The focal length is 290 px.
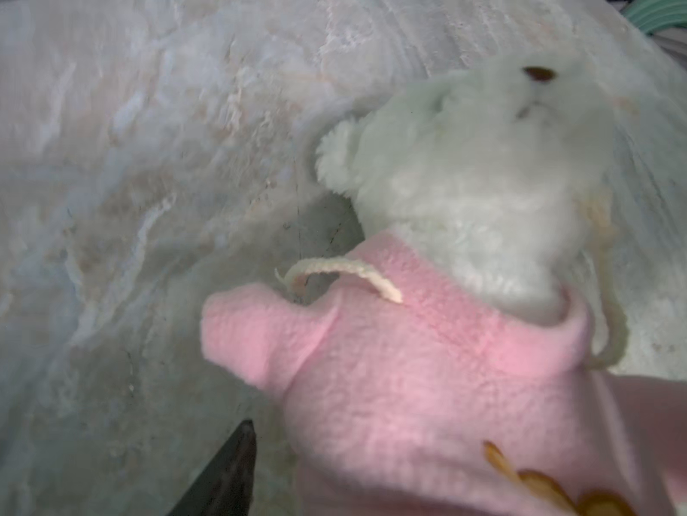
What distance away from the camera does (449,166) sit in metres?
0.12

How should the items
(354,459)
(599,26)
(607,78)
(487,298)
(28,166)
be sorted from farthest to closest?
1. (599,26)
2. (607,78)
3. (28,166)
4. (487,298)
5. (354,459)

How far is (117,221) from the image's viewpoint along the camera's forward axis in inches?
6.47

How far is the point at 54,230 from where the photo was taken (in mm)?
155

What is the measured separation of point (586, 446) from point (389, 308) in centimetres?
5.9

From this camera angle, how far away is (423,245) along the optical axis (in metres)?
0.11

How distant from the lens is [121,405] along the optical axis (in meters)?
0.13

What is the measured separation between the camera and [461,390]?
0.08m

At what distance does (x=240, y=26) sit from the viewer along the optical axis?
0.800ft

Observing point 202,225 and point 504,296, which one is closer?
point 504,296

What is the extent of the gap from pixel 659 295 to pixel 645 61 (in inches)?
11.53

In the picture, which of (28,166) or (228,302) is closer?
(228,302)

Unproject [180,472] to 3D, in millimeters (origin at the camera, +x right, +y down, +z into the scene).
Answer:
(-76, 93, 129)

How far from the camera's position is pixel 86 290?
14.8cm

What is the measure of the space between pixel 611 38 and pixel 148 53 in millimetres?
496

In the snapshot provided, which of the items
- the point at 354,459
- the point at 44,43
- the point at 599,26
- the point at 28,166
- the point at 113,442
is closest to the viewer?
the point at 354,459

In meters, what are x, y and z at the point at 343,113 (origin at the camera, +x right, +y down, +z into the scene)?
(-0.001, -0.106, 0.231)

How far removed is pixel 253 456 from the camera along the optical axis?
0.286 ft

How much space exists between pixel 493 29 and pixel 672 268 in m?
0.27

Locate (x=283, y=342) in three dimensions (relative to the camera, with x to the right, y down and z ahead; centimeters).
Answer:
(-1.6, 2.1, 7.7)

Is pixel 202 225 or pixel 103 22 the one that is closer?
pixel 202 225

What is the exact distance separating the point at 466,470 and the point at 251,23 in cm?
31.3

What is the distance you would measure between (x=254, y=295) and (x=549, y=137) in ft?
0.38
